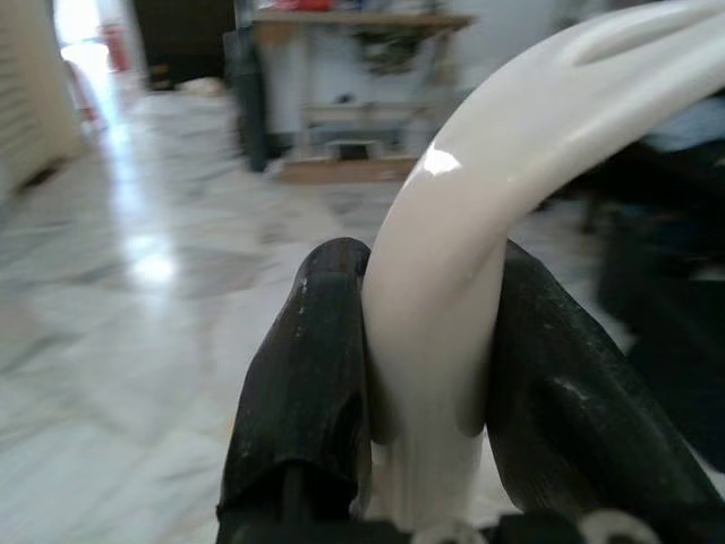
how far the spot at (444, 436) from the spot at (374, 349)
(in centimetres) 2.1 centimeters.
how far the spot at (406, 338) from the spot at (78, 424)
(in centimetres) 110.6 centimeters.
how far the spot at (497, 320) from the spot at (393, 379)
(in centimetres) 1.8 centimeters.
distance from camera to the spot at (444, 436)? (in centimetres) 7.4 centimeters.
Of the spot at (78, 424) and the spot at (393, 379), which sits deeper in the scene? The spot at (78, 424).
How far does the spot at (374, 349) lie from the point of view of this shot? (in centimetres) 6.7 centimeters.
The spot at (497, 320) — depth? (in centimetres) 6.7 centimeters.
